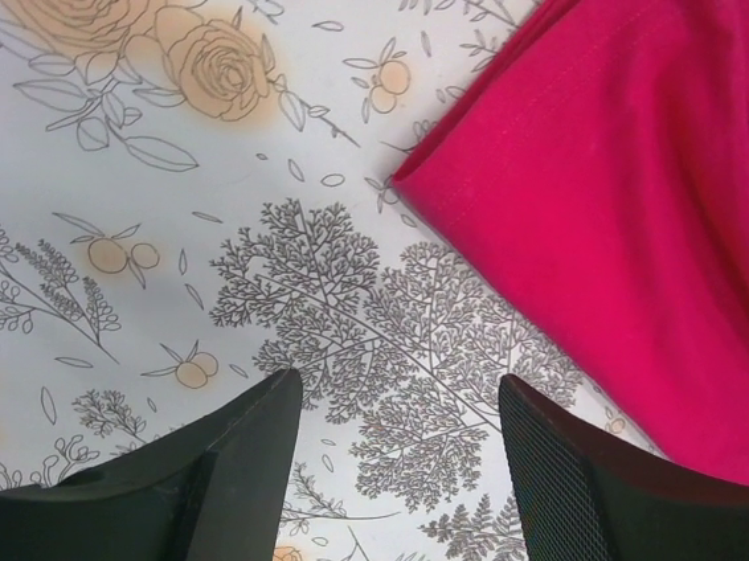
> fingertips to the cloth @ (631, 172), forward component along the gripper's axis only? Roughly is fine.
Around 8 cm
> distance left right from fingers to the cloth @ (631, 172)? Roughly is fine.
8 cm to the right
